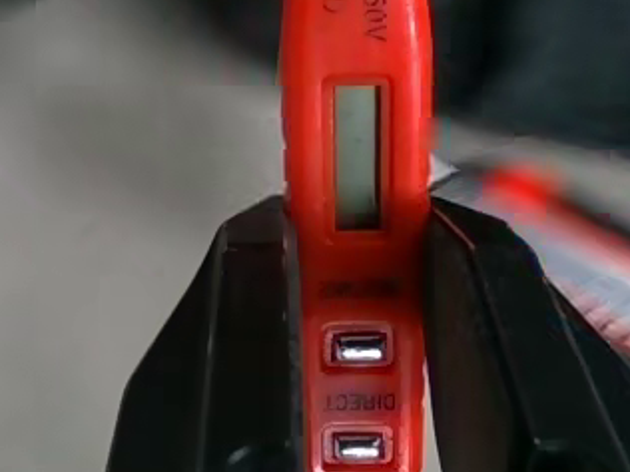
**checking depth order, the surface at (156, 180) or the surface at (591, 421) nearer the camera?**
The surface at (591, 421).

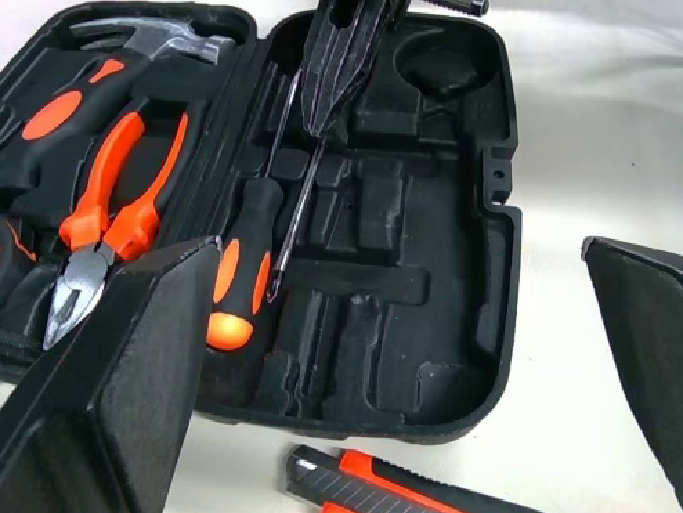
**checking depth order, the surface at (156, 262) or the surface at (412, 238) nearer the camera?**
The surface at (156, 262).

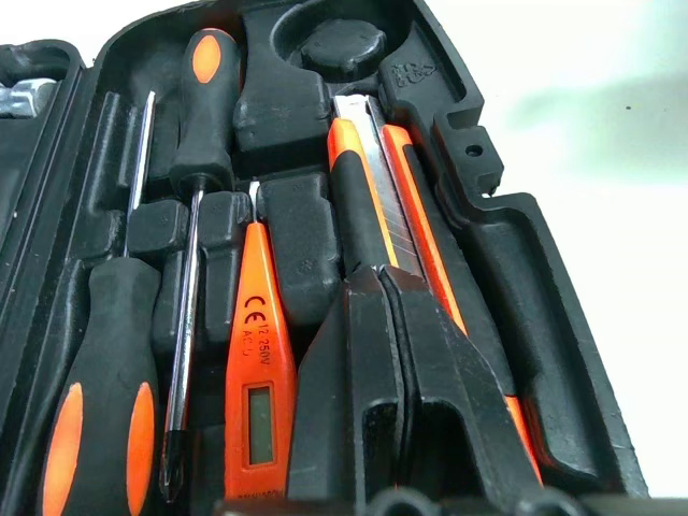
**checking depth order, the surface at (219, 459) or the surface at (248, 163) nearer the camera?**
The surface at (219, 459).

